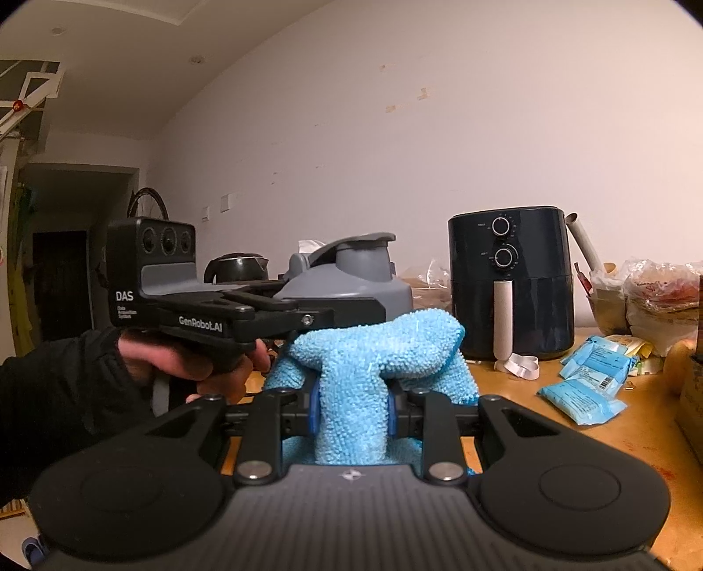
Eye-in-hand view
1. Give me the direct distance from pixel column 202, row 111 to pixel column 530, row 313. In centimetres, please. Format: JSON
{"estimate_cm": 229.5}
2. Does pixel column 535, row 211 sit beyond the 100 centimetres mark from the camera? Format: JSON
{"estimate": false}
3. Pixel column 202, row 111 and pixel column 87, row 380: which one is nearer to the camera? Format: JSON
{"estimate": "pixel column 87, row 380"}
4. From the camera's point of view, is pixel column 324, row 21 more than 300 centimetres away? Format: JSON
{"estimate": false}
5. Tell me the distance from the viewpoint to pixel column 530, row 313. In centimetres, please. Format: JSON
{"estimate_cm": 52.7}
